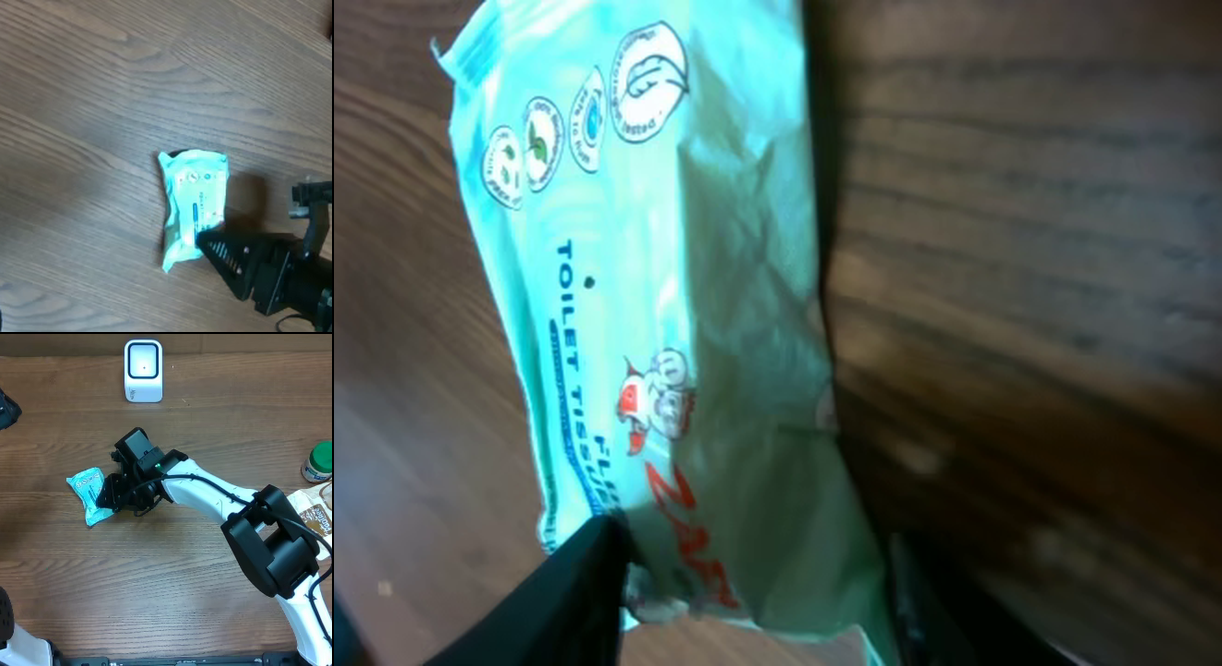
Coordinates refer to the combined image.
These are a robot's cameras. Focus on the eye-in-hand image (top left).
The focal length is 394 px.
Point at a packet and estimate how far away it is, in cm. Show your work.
Pixel: (196, 201)
Opposite edges: (192, 149), (198, 258)
Size in pixels = sqrt((198 - 192)^2 + (258 - 149)^2) = 109 px
Actual size: about 11.7 cm
Depth = focal length * actual size / size in pixels = 394 * 11.7 / 109 = 42.3 cm
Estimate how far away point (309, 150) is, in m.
0.483
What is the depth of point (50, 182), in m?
0.403
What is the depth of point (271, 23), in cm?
45.9
